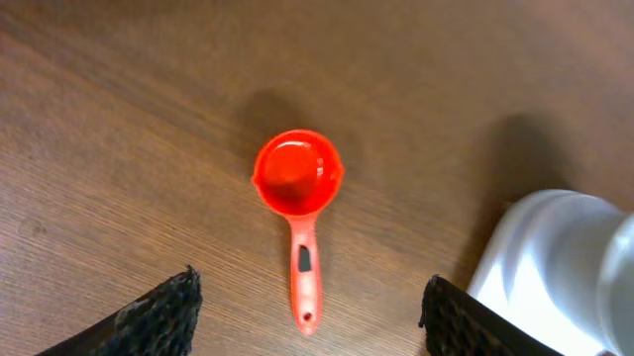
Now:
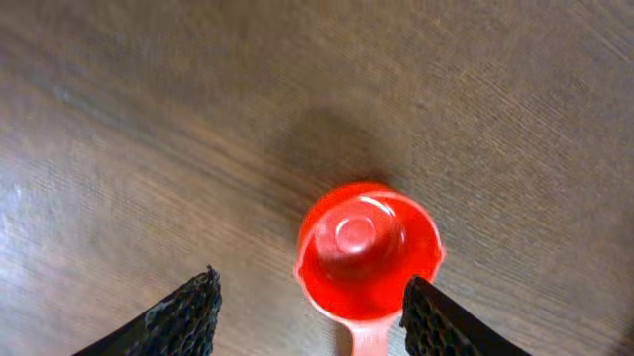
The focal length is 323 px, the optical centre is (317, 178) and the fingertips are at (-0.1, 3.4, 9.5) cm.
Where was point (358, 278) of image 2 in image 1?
[293, 196]
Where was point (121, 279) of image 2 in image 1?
[133, 202]
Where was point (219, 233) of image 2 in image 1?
[201, 171]
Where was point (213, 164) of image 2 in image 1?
[196, 126]
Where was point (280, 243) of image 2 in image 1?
[242, 177]
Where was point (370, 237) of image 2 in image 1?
[300, 169]
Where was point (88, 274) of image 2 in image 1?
[110, 199]
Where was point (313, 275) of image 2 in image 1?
[264, 186]
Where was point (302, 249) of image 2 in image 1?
[256, 169]
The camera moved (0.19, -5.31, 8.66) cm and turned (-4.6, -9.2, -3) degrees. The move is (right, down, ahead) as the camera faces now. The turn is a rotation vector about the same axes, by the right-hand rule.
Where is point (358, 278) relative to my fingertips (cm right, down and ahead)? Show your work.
Same point in image 1: (293, 196)
Lens distortion: small
Corrected for the turn = (293, 196) rotated by (4.6, 9.2, 3) degrees = (345, 170)
Shift in y = 170 - 278 = -108 px
Pixels from centre = 170 - 178 = -8 px
Depth = (focal length * move down - pixels from centre * move ahead) / shift = (323 * (-5.31) - (-8) * 8.66) / (-108) = (-1715.13 - (-69.28)) / (-108) = -1645.85 / (-108) = 15.2 cm
Right of the camera = (x - centre x) * depth / focal length = (358 - 317) * 15.2 / 323 = 1.9 cm
Down from the camera = (y - centre y) * depth / focal length = (278 - 178) * 15.2 / 323 = 4.7 cm
Offset = (right, down, depth) - fingertips = (1.9, 4.7, 15.2) - (-0.1, 3.4, 9.5) = (2.0, 1.3, 5.7) cm
Would the fingertips close on that exact spot? no
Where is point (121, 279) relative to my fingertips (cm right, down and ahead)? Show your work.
Same point in image 1: (133, 202)
Lens distortion: small
Corrected for the turn = (133, 202) rotated by (4.6, 9.2, 3) degrees = (196, 168)
Shift in y = 168 - 279 = -111 px
Pixels from centre = 168 - 178 = -10 px
Depth = (focal length * move down - pixels from centre * move ahead) / shift = (323 * (-5.31) - (-10) * 8.66) / (-111) = (-1715.13 - (-86.6)) / (-111) = -1628.53 / (-111) = 14.7 cm
Right of the camera = (x - centre x) * depth / focal length = (121 - 317) * 14.7 / 323 = -8.9 cm
Down from the camera = (y - centre y) * depth / focal length = (279 - 178) * 14.7 / 323 = 4.6 cm
Offset = (right, down, depth) - fingertips = (-8.9, 4.6, 14.7) - (-0.1, 3.4, 9.5) = (-8.8, 1.2, 5.2) cm
Would the fingertips close on that exact spot? no
